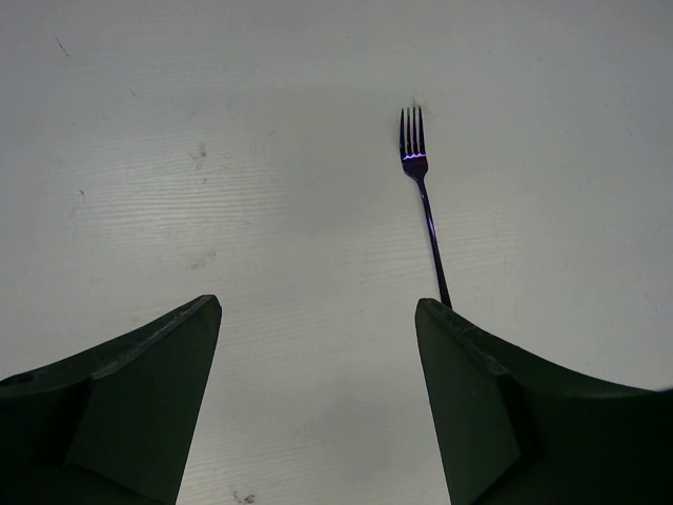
the point at x=632, y=360 depth from viewpoint: 0.386 m
the point at x=270, y=309 depth value: 0.329 m
distance camera to the point at x=277, y=287: 0.331 m
distance from the point at x=632, y=360 to the point at x=277, y=287: 0.343 m
depth at the point at x=421, y=466: 0.341 m
the point at x=313, y=58 z distance from camera: 0.351 m
the point at x=279, y=65 range from camera: 0.345 m
viewer distance to the point at x=97, y=246: 0.308 m
